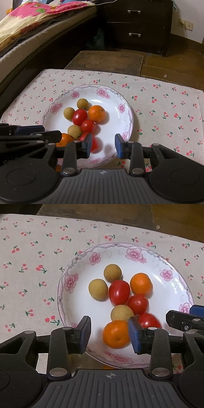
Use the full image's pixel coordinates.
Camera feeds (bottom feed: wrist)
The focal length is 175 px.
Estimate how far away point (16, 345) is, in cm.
8.3
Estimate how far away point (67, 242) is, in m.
0.304
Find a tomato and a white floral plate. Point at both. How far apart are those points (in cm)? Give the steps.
Tomato: pixel (118, 292), depth ≈ 23.0 cm
White floral plate: pixel (74, 282), depth ≈ 23.7 cm
Difference across the image ≈ 6.3 cm
Depth difference = 23.7 − 23.0 = 0.7 cm
Distance = √(difference across the image² + depth difference²) = √(6.3² + 0.7²) = 6.3 cm
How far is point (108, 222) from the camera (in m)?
0.350
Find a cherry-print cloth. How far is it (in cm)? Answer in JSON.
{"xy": [6, 272], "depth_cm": 24.4}
